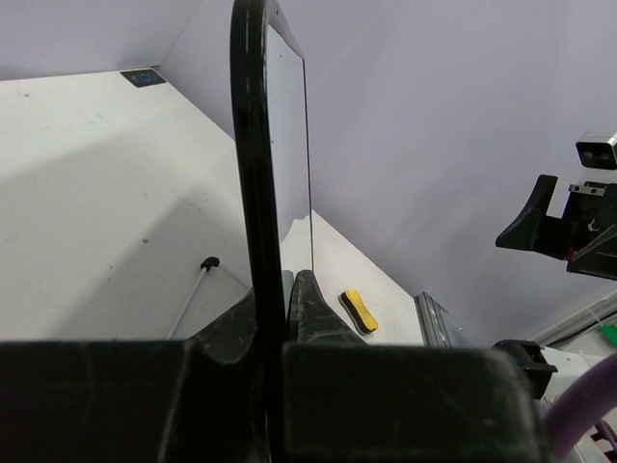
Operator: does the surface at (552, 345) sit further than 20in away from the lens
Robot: Yep
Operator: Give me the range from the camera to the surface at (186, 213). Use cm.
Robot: Its depth is about 46.1cm.
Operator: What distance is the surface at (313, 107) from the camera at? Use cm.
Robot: I'd say 72.7cm.
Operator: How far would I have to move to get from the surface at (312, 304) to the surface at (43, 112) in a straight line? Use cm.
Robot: Around 43.5cm, point to point.
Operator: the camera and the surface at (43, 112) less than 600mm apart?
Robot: Yep
